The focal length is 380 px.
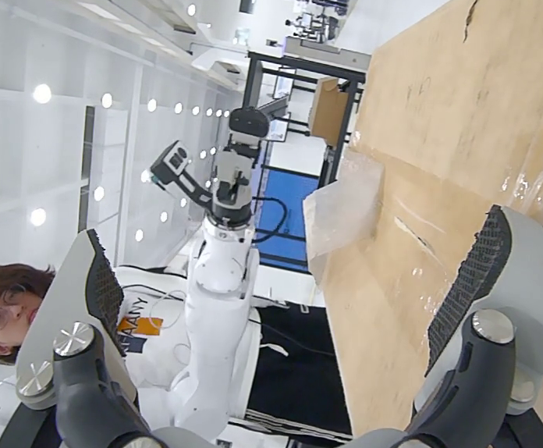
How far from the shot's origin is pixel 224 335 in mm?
652

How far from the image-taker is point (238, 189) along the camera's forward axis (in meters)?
0.516

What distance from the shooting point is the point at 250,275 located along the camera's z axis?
2.010 ft

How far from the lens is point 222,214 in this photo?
538 millimetres
